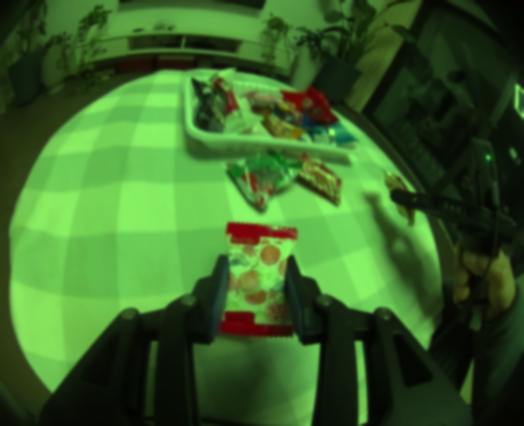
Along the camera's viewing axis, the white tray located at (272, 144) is 24.6 cm out.
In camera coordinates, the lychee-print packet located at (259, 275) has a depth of 11.3 cm.
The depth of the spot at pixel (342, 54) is 147.8 cm.
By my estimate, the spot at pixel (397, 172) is 39.5 cm from the camera.
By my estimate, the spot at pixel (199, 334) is 6.2 cm from the camera.
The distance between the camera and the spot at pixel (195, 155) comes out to 22.7 cm.
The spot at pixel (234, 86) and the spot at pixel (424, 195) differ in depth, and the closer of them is the spot at pixel (424, 195).
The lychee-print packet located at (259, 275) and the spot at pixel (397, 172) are 46.0 cm apart.
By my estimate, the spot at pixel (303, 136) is 30.8 cm from the camera.
